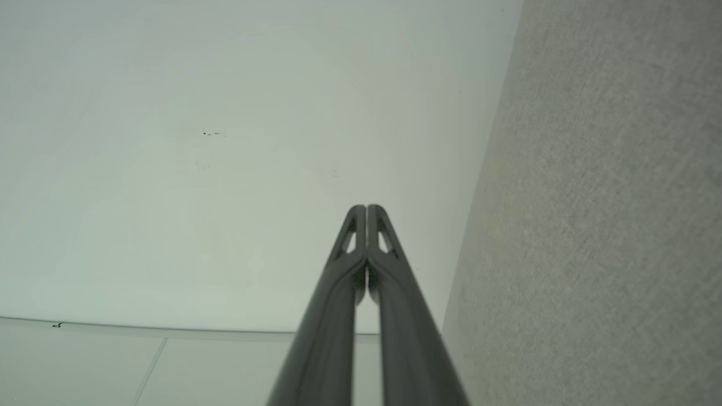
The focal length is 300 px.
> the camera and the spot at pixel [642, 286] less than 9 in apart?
yes
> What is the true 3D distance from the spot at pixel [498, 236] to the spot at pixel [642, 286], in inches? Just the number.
7.1
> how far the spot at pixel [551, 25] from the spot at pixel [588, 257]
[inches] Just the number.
7.1
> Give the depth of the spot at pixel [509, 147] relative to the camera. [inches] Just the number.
12.0
